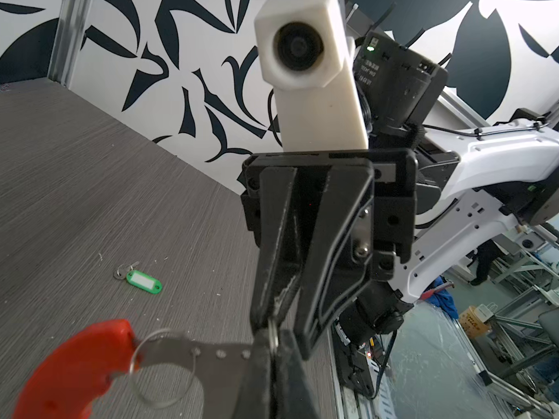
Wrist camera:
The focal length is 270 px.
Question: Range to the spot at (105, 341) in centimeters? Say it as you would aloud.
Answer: Nine centimetres.

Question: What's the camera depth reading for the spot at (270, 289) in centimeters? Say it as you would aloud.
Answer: Ten centimetres.

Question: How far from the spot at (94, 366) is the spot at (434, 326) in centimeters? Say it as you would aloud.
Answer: Ninety-three centimetres.

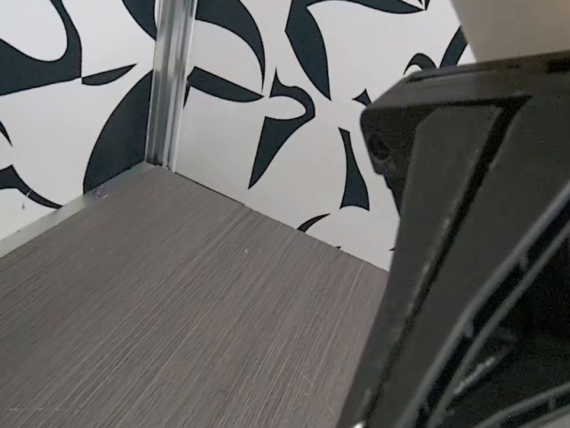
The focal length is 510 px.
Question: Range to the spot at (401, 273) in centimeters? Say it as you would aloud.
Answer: Ten centimetres.

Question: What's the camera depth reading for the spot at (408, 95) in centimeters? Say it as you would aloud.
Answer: Thirteen centimetres.

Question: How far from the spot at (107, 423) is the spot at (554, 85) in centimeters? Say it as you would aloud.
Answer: Forty centimetres.

